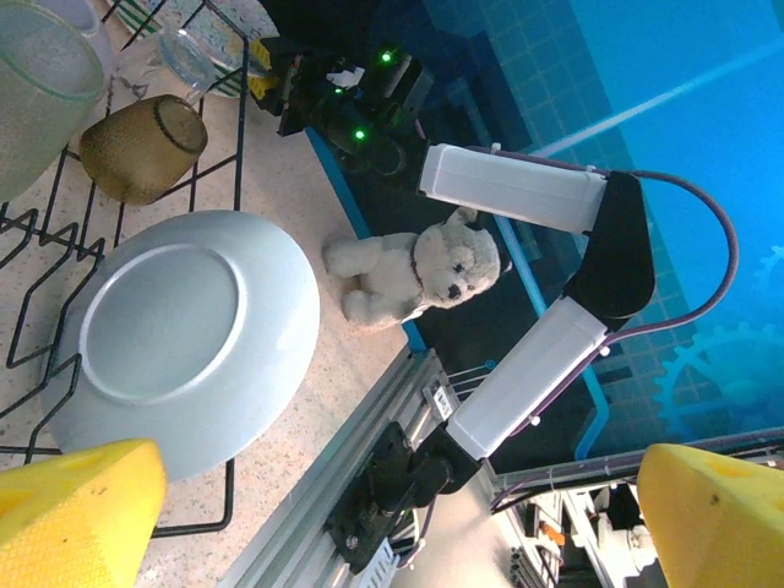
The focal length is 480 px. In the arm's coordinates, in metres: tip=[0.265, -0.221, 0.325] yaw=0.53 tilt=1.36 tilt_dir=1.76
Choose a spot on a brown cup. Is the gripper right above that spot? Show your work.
Brown cup: at (142, 147)
Going straight down, the gripper lands: left of the picture
Gap right in the picture ≈ -0.019 m (as if seen from straight overhead; perspective puts the point's pixel right of the landing spot)
Gap up in the picture ≈ 0.281 m
Picture right, in the arm's axes = (cos(yaw), sin(yaw)) = (cos(0.53), sin(0.53)) = (0.863, 0.506)
Picture up, in the arm's axes = (-sin(yaw), cos(yaw)) = (-0.506, 0.863)
Move = gap right * picture right + gap up * picture up = -0.019 * (0.863, 0.506) + 0.281 * (-0.506, 0.863) = (-0.159, 0.233) m
Target = tip + move = (0.265, -0.221) + (-0.159, 0.233) = (0.106, 0.012) m
Distance to move = sqrt((-0.159)^2 + 0.233^2) = 0.282 m
Lined up (within 0.02 m)? 0.282 >= 0.02, so no
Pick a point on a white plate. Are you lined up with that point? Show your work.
White plate: at (191, 327)
Going straight down, the gripper lands: left of the picture
Gap right in the picture ≈ 0.048 m
Gap up in the picture ≈ 0.139 m
Picture right, in the arm's axes = (cos(yaw), sin(yaw)) = (cos(0.53), sin(0.53)) = (0.863, 0.506)
Picture up, in the arm's axes = (-sin(yaw), cos(yaw)) = (-0.506, 0.863)
Move = gap right * picture right + gap up * picture up = 0.048 * (0.863, 0.506) + 0.139 * (-0.506, 0.863) = (-0.029, 0.144) m
Target = tip + move = (0.265, -0.221) + (-0.029, 0.144) = (0.236, -0.077) m
Distance to move = sqrt((-0.029)^2 + 0.144^2) = 0.147 m
Lined up (within 0.02 m)? 0.147 >= 0.02, so no
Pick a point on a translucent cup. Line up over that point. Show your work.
Translucent cup: at (50, 67)
Going straight down, the gripper lands: left of the picture
Gap right in the picture ≈ -0.088 m (as if seen from straight overhead; perspective puts the point's pixel right of the landing spot)
Gap up in the picture ≈ 0.222 m
Picture right, in the arm's axes = (cos(yaw), sin(yaw)) = (cos(0.53), sin(0.53)) = (0.863, 0.506)
Picture up, in the arm's axes = (-sin(yaw), cos(yaw)) = (-0.506, 0.863)
Move = gap right * picture right + gap up * picture up = -0.088 * (0.863, 0.506) + 0.222 * (-0.506, 0.863) = (-0.188, 0.147) m
Target = tip + move = (0.265, -0.221) + (-0.188, 0.147) = (0.077, -0.074) m
Distance to move = sqrt((-0.188)^2 + 0.147^2) = 0.239 m
Lined up to begin with (within 0.02 m)? 0.239 >= 0.02, so no
